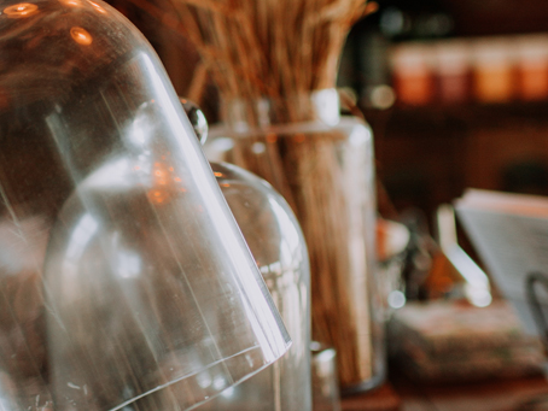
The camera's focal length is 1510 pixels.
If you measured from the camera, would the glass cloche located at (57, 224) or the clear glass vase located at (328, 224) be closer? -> the glass cloche
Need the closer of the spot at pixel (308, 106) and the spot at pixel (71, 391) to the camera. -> the spot at pixel (71, 391)
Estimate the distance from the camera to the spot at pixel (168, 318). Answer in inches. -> 33.0 inches
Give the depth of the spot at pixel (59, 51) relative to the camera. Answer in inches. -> 34.0 inches
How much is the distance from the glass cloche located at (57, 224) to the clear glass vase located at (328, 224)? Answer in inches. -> 22.5 inches
